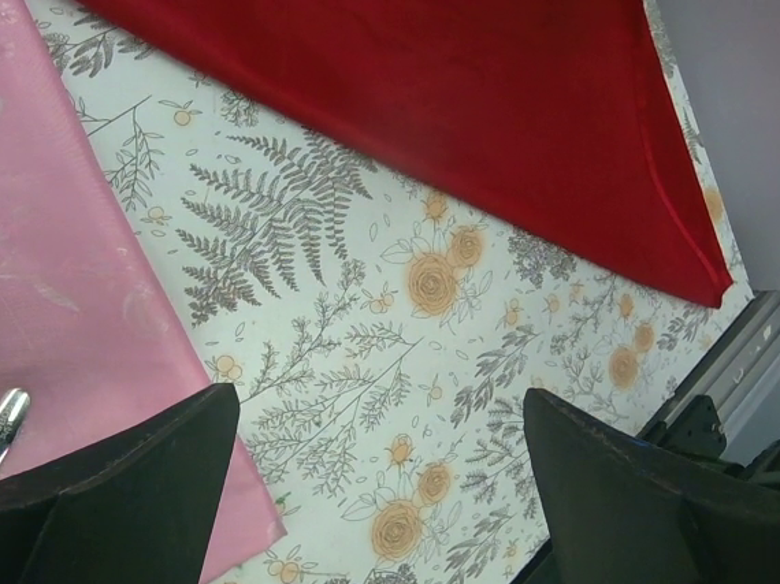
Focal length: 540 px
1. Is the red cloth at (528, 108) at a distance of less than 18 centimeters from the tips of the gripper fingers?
no
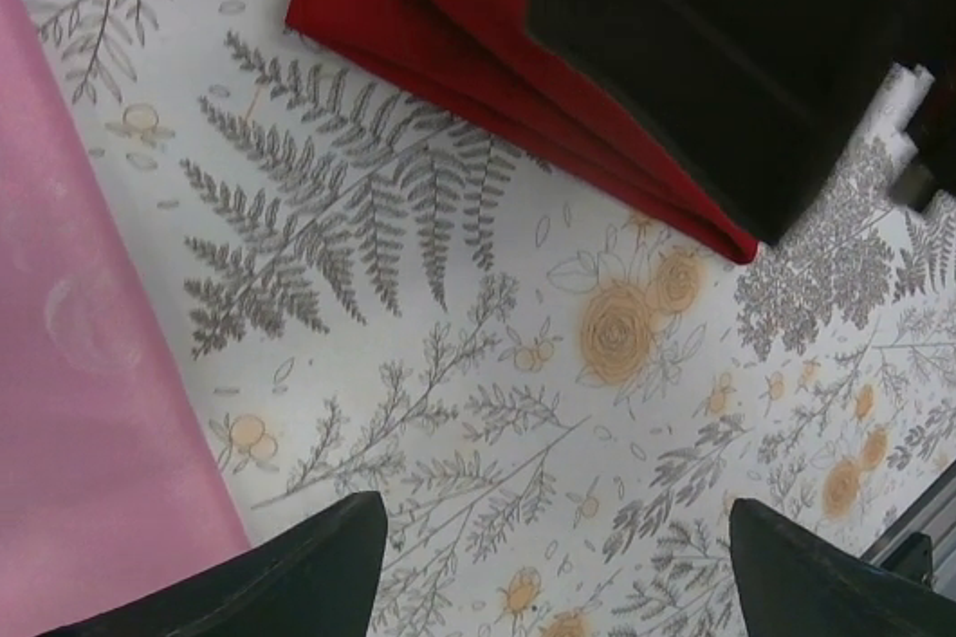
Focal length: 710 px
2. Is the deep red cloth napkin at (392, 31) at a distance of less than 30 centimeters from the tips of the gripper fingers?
yes
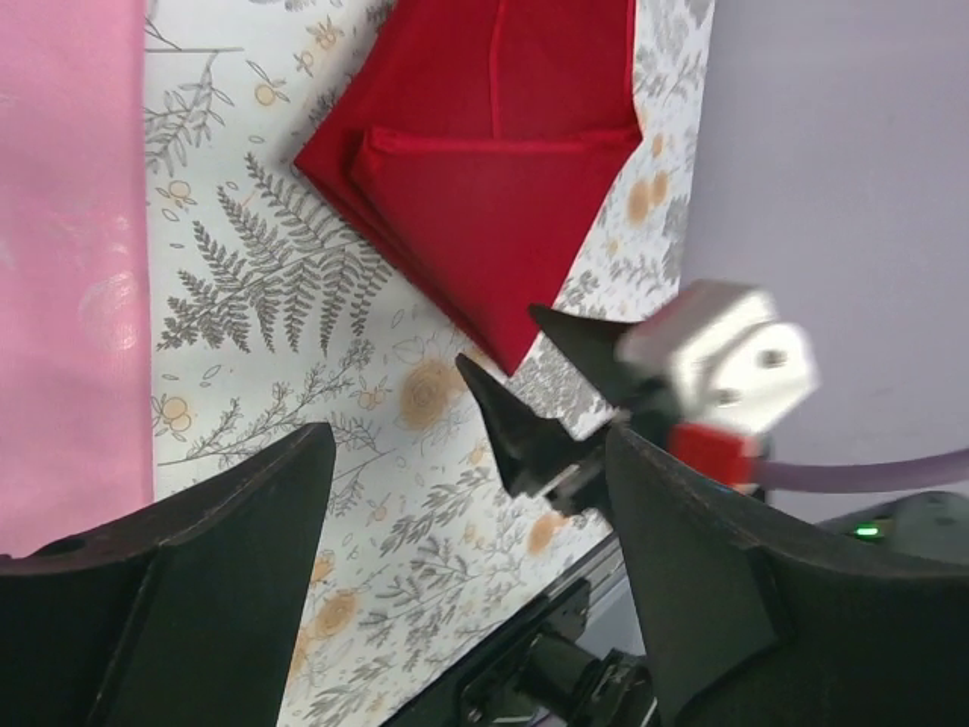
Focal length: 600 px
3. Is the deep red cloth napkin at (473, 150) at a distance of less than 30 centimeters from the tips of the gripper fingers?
yes
